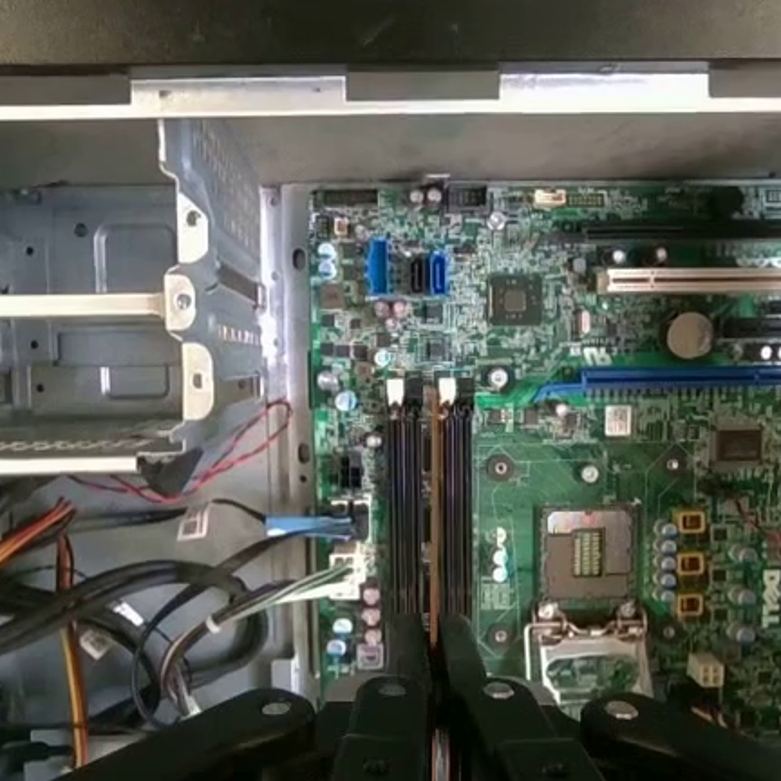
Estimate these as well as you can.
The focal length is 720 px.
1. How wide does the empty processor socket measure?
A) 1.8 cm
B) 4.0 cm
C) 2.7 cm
B)
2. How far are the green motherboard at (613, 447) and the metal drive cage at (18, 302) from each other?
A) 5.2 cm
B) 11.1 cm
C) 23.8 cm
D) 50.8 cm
C)
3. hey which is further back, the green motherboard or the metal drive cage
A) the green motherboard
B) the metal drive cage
A)
